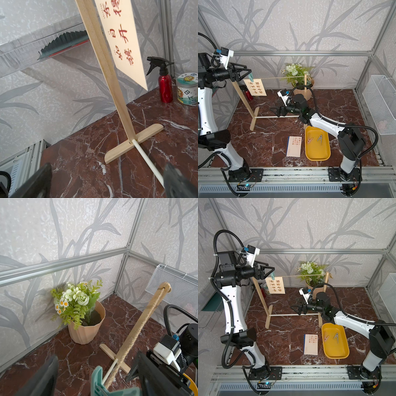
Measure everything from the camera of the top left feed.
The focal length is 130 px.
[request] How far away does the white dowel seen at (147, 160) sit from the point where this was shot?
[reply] 355 mm
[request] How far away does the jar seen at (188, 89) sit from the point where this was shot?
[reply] 433 mm
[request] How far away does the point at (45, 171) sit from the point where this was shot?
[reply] 89 mm
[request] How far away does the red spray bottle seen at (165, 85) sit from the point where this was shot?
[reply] 476 mm
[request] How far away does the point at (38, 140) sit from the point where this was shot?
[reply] 648 mm
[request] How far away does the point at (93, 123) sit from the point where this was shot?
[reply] 595 mm
